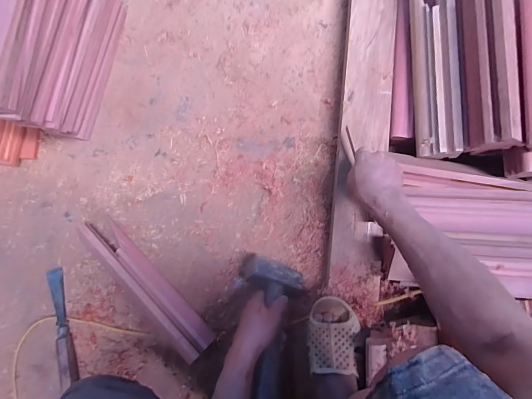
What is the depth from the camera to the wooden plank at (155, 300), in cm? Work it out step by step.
Opposite edges: (85, 222), (199, 355)
Physical size across the view ~ 37.5 cm
Apparent size = sqrt((199 - 85)**2 + (355 - 222)**2) = 175 px
Focal length ~ 320 px
Depth = focal length * physical size / apparent size = 320 * 37.5 / 175 = 68.6 cm
